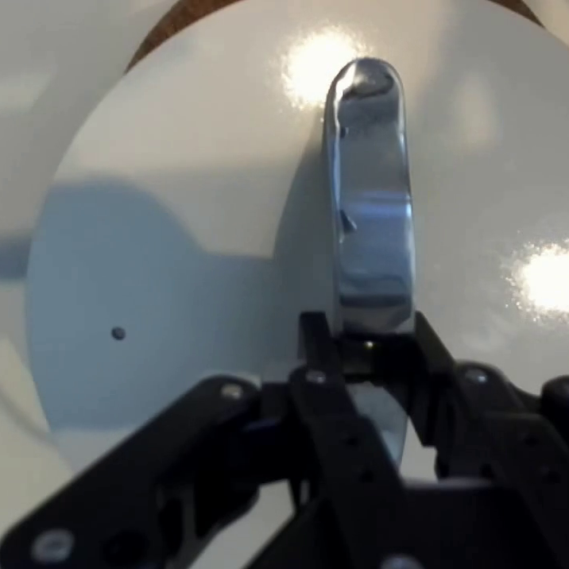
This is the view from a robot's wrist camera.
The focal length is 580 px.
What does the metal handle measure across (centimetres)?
2.2cm wide.
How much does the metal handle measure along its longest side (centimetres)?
I'd put the metal handle at 7.5cm.
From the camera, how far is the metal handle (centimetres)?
The depth is 15.7cm.
